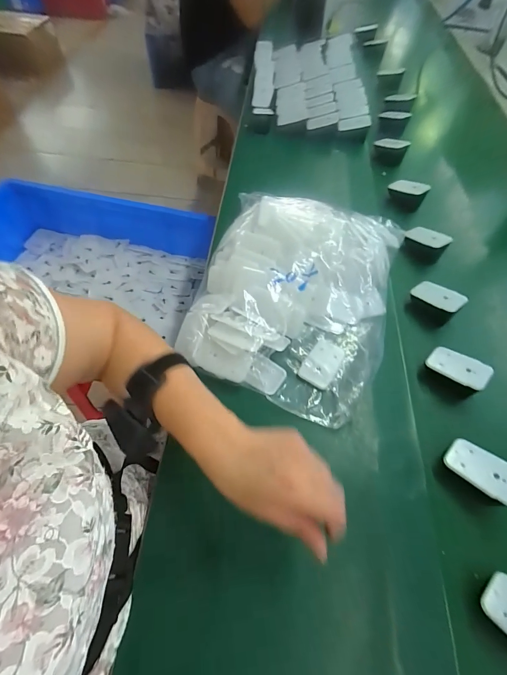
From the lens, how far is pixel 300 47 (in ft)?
2.831

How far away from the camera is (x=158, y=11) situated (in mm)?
1842

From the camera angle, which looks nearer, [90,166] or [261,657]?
[261,657]

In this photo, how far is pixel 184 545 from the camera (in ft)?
1.248

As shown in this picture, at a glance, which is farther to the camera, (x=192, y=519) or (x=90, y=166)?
(x=90, y=166)

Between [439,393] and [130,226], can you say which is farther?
[130,226]

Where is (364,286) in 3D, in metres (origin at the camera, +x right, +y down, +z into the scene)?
(0.149, -0.068, 0.430)

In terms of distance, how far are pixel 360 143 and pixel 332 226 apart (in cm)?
37.9

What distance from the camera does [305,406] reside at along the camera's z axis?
0.399 meters

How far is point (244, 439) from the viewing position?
278 millimetres

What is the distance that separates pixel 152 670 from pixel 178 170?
1.966 meters

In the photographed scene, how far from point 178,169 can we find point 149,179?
0.567 feet

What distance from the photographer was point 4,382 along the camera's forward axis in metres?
0.168

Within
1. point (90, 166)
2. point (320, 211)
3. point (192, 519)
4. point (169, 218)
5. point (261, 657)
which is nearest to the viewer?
point (261, 657)

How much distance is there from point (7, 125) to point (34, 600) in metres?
2.284

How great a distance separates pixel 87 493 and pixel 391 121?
887 mm

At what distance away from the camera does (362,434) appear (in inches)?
14.91

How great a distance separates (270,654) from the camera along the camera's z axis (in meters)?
0.302

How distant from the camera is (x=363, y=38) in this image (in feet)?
3.089

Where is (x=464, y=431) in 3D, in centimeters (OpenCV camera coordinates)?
(26.0, 11.7, 39.5)

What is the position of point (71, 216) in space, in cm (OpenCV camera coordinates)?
(-46.0, -30.6, 81.0)

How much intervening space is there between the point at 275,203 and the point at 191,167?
1.519m

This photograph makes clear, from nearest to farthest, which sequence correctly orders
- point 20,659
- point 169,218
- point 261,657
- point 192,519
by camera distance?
point 20,659 → point 261,657 → point 192,519 → point 169,218
